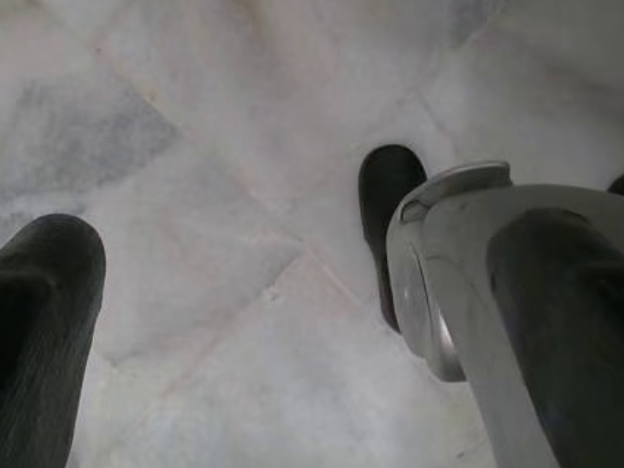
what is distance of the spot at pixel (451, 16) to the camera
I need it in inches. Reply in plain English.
Looking through the camera, the spot at pixel (451, 16) is about 22.5 in away.
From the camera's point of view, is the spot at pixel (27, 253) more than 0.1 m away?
No
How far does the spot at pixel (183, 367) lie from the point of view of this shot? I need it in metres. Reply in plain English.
The spot at pixel (183, 367) appears at a camera distance of 0.622 m.
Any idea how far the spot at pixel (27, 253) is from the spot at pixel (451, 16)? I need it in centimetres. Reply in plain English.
A string stretched from the spot at pixel (27, 253) to the spot at pixel (451, 16) would measure 56.0 cm.
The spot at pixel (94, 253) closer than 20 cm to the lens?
Yes
